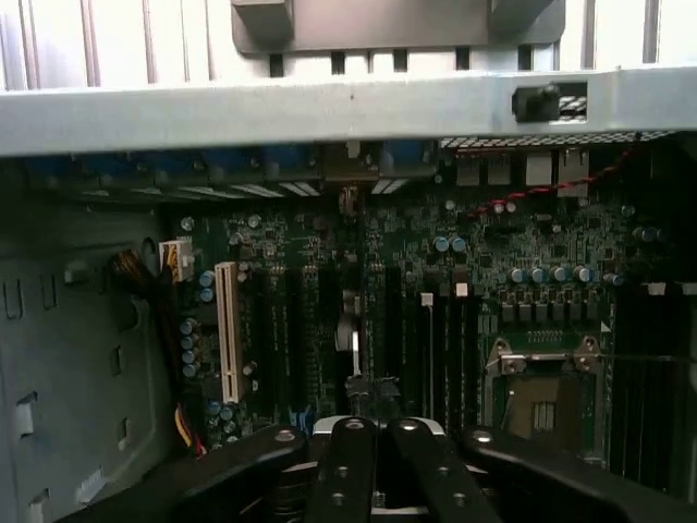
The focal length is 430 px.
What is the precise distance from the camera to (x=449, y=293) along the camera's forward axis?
248mm

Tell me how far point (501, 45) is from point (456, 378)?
21.2 centimetres

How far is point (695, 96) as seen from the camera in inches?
4.33

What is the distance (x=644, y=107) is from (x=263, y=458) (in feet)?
0.419

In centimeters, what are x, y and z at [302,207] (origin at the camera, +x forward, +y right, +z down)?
(26.3, -2.8, -3.6)

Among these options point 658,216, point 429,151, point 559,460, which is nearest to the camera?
point 559,460

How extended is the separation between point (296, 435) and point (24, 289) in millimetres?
123

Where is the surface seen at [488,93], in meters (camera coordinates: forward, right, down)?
(0.111, 0.037, -0.045)

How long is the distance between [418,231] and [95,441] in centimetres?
20.1

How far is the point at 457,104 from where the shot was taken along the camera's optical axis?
0.364 ft

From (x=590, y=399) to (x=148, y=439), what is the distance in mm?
271

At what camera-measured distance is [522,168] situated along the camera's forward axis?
0.786 feet

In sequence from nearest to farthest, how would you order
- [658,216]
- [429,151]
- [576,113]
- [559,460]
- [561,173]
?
[559,460], [576,113], [429,151], [561,173], [658,216]

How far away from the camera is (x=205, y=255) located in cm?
26.6

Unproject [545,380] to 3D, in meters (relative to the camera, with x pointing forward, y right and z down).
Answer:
(0.269, 0.125, 0.072)

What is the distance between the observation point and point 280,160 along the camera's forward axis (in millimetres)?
149

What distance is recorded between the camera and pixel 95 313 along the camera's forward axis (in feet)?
0.648

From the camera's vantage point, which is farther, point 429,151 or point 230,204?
point 230,204

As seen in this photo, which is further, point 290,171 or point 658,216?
point 658,216

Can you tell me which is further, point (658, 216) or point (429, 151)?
point (658, 216)

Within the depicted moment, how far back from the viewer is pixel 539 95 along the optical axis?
0.362 feet

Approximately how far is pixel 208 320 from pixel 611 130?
230mm

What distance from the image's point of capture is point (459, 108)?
11.1 cm
